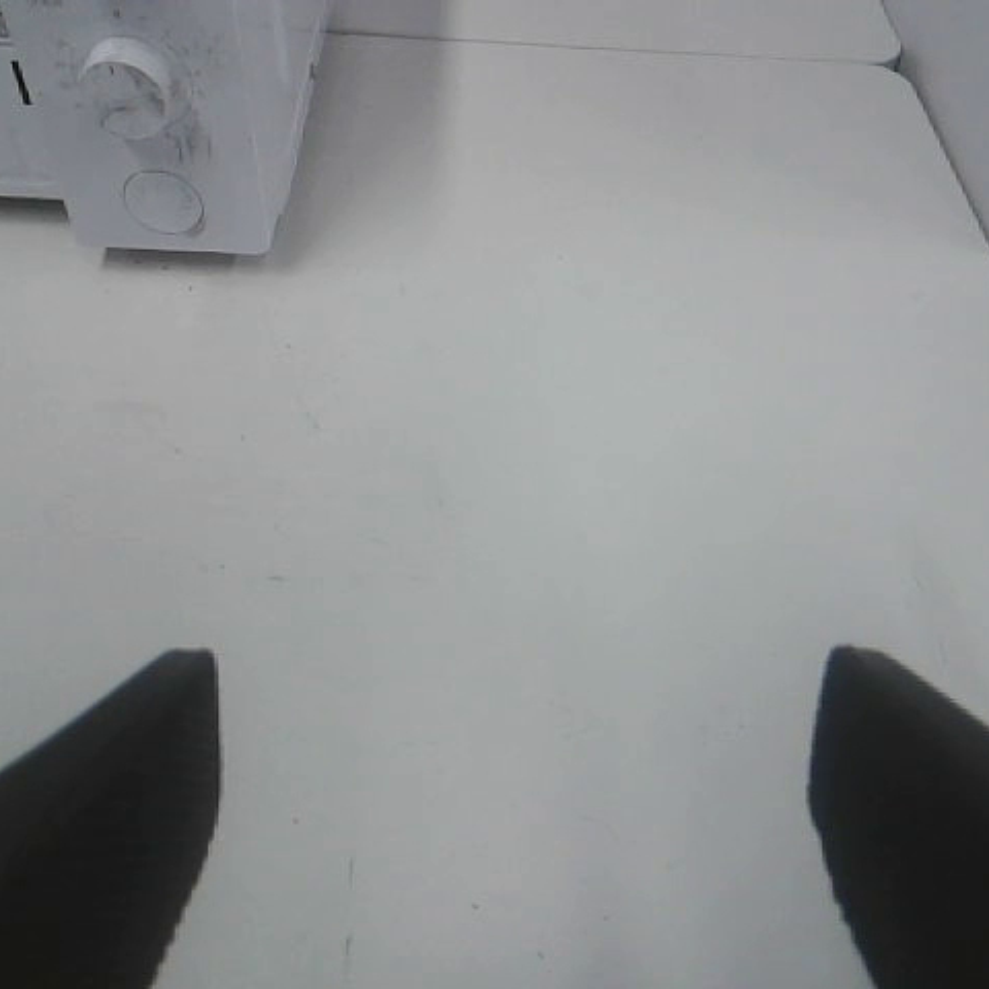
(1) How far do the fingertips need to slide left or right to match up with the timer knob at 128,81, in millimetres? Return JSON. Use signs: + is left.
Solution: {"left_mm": 151}
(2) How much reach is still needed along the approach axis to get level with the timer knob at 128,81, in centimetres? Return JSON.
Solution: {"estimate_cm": 34.6}
